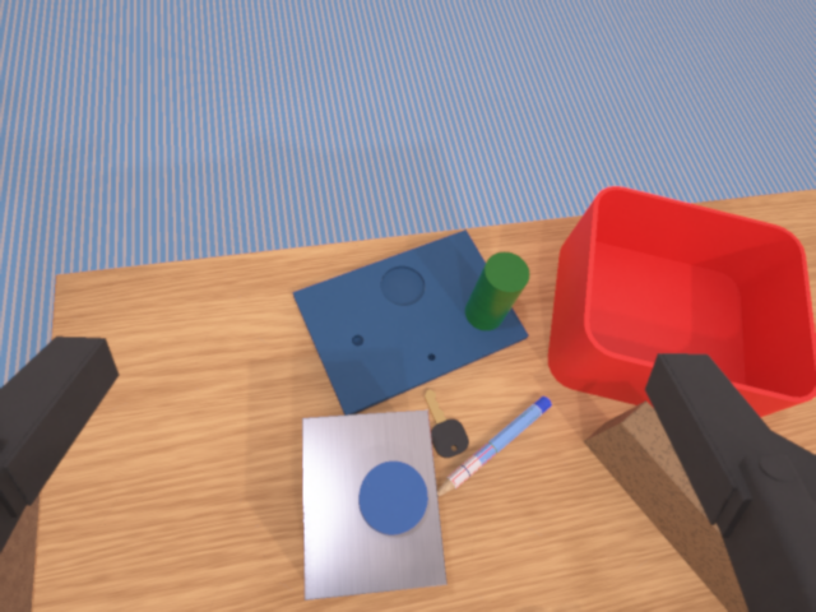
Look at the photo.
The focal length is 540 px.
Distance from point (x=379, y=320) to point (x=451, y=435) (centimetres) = 9
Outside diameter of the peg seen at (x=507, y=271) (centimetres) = 3
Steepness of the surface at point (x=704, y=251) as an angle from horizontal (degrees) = 90
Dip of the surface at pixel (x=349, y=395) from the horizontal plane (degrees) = 0
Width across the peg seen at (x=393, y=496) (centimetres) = 3
